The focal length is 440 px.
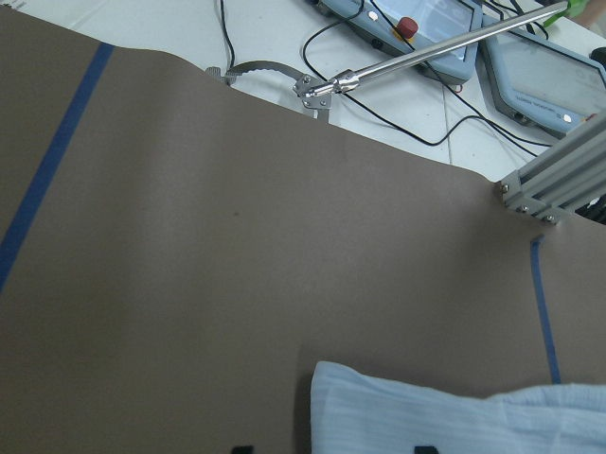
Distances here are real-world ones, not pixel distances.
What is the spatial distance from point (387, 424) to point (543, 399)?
0.462ft

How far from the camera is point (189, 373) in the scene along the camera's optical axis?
250 millimetres

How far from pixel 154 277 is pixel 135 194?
0.193 ft

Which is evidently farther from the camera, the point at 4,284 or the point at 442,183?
the point at 442,183

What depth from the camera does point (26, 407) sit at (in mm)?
214

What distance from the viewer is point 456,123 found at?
2.092ft

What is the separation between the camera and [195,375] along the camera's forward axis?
25.1cm

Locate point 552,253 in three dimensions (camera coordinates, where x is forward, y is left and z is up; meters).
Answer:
(0.420, -0.238, -0.023)

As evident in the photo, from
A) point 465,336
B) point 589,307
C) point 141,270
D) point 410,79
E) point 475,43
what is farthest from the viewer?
point 475,43

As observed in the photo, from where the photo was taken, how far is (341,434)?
0.873 ft

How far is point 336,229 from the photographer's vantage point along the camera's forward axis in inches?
13.25

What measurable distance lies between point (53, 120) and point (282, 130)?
0.538 ft

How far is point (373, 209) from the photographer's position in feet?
1.181

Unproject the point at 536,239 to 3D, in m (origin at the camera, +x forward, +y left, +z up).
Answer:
(0.420, -0.222, -0.010)

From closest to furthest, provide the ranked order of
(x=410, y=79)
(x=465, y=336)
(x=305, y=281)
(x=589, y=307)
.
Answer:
(x=305, y=281)
(x=465, y=336)
(x=589, y=307)
(x=410, y=79)

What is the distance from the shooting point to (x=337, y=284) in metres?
0.315

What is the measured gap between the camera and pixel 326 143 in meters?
0.373

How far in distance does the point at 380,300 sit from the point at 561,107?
595 millimetres

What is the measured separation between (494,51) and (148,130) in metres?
0.629

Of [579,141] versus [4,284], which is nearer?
[4,284]

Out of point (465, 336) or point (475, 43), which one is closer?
point (465, 336)

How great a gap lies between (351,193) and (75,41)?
0.237 metres

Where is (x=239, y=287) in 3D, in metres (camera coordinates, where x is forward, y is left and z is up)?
(0.285, 0.042, -0.037)
